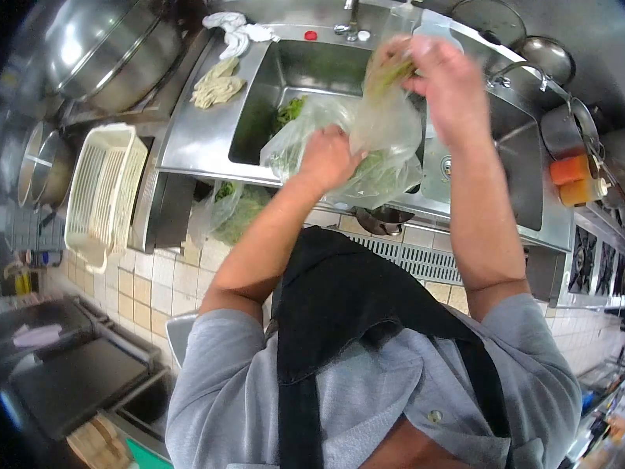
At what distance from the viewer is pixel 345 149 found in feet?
1.206

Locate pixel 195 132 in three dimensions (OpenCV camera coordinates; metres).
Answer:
(-0.343, -0.289, 0.590)

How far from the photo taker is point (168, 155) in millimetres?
593

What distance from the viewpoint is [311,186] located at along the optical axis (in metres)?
0.350

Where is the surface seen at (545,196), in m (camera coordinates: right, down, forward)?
(0.811, -0.137, 0.537)

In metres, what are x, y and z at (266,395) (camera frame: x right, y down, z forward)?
(-0.040, 0.131, 0.162)

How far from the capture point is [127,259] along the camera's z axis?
1409 mm

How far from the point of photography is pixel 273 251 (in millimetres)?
328

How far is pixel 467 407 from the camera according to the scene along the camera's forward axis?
12.0 cm

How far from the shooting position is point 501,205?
0.688 feet

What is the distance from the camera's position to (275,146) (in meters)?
0.508

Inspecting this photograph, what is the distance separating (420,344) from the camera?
7.47 inches
